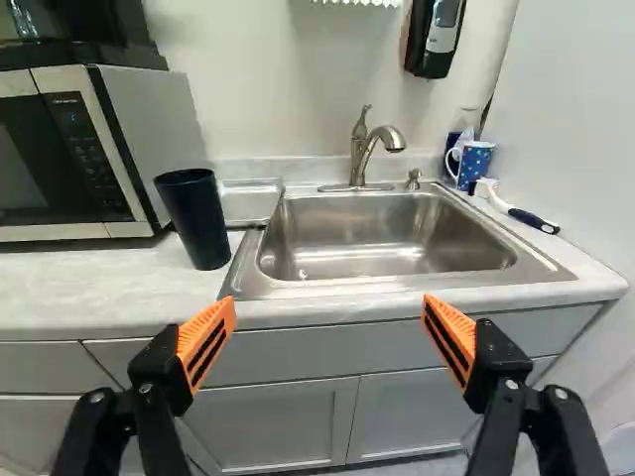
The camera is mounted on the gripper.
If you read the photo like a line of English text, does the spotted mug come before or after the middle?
after
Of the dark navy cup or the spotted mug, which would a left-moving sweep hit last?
the dark navy cup
